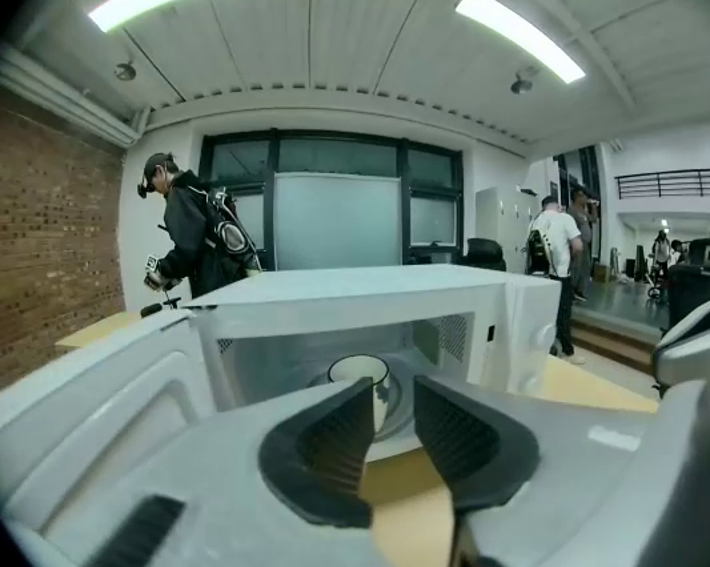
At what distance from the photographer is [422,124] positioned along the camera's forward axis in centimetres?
195.6

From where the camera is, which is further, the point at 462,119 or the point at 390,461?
the point at 462,119

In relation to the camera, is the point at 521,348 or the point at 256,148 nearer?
the point at 521,348

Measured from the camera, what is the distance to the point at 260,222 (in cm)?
229.5

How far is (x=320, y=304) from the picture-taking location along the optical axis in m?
0.19

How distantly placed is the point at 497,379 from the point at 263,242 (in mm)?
2552

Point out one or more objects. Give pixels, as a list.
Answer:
- white cup (357, 373)

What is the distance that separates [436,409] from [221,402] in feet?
0.67

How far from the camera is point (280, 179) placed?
2246mm

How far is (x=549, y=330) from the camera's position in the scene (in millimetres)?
192

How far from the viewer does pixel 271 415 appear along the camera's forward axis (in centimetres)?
6.6

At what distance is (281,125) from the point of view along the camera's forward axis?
2043 millimetres

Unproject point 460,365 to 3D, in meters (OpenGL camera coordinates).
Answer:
(0.142, -0.115, -0.241)

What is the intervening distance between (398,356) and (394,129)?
8.746 ft

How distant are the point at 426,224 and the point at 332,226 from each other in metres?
1.26

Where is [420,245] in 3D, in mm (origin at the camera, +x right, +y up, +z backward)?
(862, 512, -2551)

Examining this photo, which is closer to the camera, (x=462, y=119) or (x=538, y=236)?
(x=538, y=236)

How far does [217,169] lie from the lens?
2.16m
